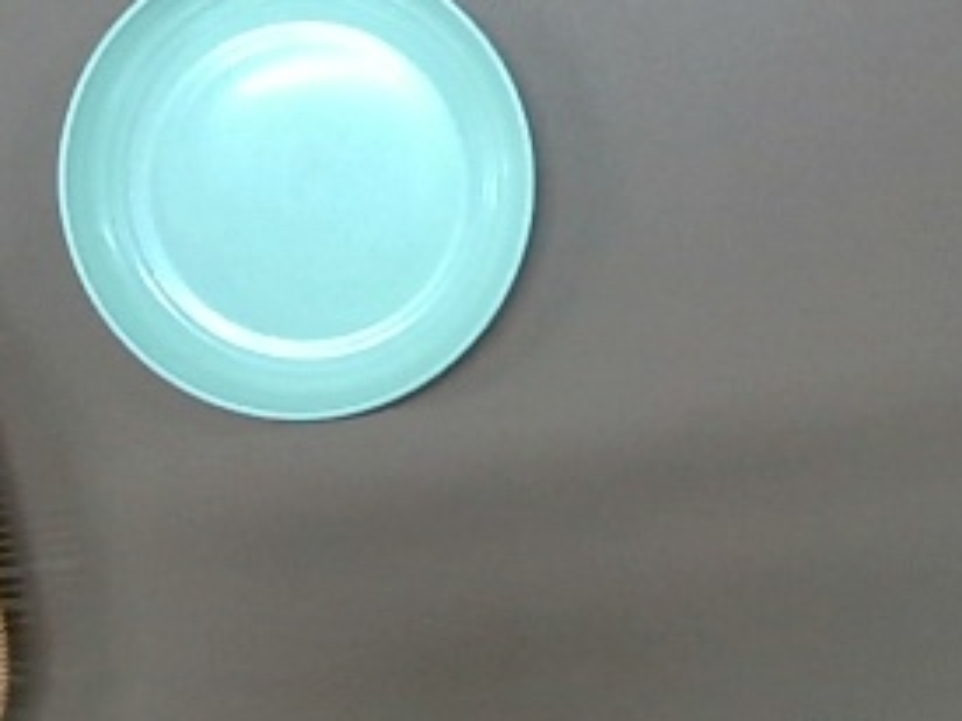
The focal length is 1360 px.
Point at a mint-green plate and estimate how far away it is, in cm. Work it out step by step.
Location: (292, 169)
Opposite edges: (61, 182), (533, 182)
Apparent size = 533 − 61 = 472 px
True size ≈ 19.8 cm
Distance = focal length × true size ÷ apparent size = 1360 × 19.8 ÷ 472 = 57.1 cm
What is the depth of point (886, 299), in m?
0.579
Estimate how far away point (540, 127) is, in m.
0.581
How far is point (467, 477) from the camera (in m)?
0.592
